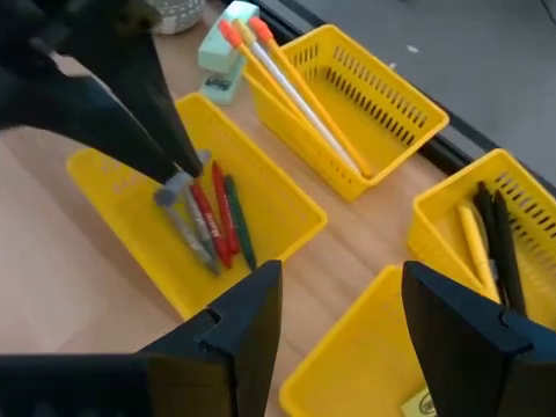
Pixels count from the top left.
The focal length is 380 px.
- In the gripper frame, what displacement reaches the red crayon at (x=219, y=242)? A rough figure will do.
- 8 cm left, 7 cm down, 17 cm forward
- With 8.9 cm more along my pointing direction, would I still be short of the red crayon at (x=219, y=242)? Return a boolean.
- true
